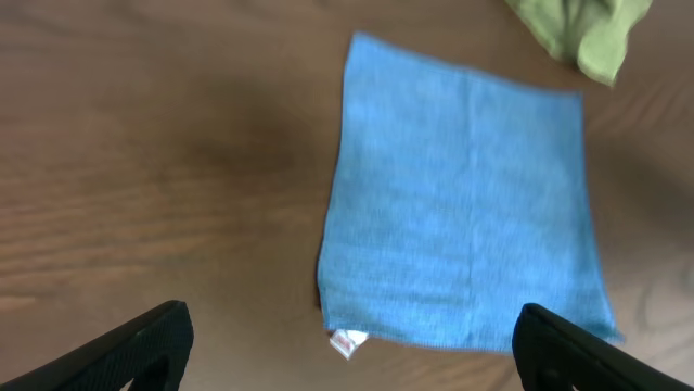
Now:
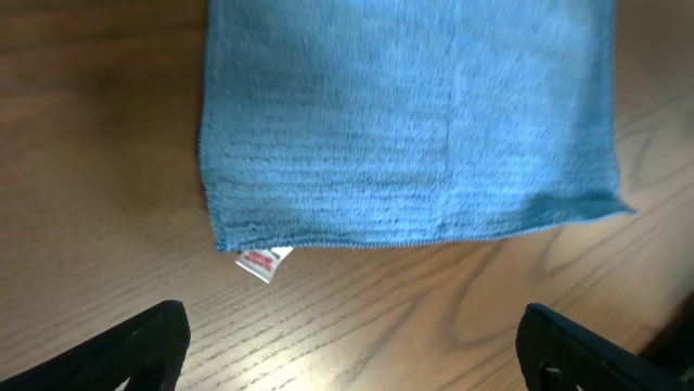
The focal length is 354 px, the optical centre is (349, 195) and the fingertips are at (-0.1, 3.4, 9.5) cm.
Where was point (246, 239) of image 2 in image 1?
[340, 322]
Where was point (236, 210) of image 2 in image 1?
[335, 305]
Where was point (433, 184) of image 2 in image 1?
[461, 304]
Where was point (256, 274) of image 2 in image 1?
[340, 350]
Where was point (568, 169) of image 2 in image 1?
[570, 303]
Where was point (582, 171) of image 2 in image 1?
[582, 304]
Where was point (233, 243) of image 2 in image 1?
[332, 323]
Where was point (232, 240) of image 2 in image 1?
[332, 321]
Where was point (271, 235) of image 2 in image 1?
[354, 322]
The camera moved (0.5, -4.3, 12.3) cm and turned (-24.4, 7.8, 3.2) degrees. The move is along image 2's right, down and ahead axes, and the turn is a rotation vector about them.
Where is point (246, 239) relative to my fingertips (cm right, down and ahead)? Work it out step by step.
In image 1: (340, 322)
Lens distortion: small
With the camera's turn undone = (340, 322) rotated by (24.4, -7.8, -3.2) degrees = (295, 168)
Shift in y = 168 - 239 = -71 px
Pixels from centre = 168 - 195 = -27 px
Depth = (focal length * move down - pixels from centre * move ahead) / shift = (354 * (-4.3) - (-27) * 12.3) / (-71) = (-1522.2 - (-332.1)) / (-71) = -1190.1 / (-71) = 16.8 cm
Right of the camera = (x - centre x) * depth / focal length = (246 - 349) * 16.8 / 354 = -4.9 cm
Down from the camera = (y - centre y) * depth / focal length = (239 - 195) * 16.8 / 354 = 2.1 cm
From the fingertips = (right, down, depth) - fingertips = (-4.9, 2.1, 16.8) - (-0.1, 3.4, 9.5) = (-4.8, -1.3, 7.3) cm
Is that point where the fingertips would close? no
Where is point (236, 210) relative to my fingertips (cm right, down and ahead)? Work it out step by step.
In image 1: (335, 305)
Lens distortion: small
With the camera's turn undone = (335, 305) rotated by (24.4, -7.8, -3.2) degrees = (289, 153)
Shift in y = 153 - 210 = -57 px
Pixels from centre = 153 - 195 = -42 px
Depth = (focal length * move down - pixels from centre * move ahead) / shift = (354 * (-4.3) - (-42) * 12.3) / (-57) = (-1522.2 - (-516.6)) / (-57) = -1005.6 / (-57) = 17.6 cm
Right of the camera = (x - centre x) * depth / focal length = (236 - 349) * 17.6 / 354 = -5.6 cm
Down from the camera = (y - centre y) * depth / focal length = (210 - 195) * 17.6 / 354 = 0.7 cm
From the fingertips = (right, down, depth) - fingertips = (-5.6, 0.7, 17.6) - (-0.1, 3.4, 9.5) = (-5.5, -2.7, 8.1) cm
Is that point where the fingertips would close? no
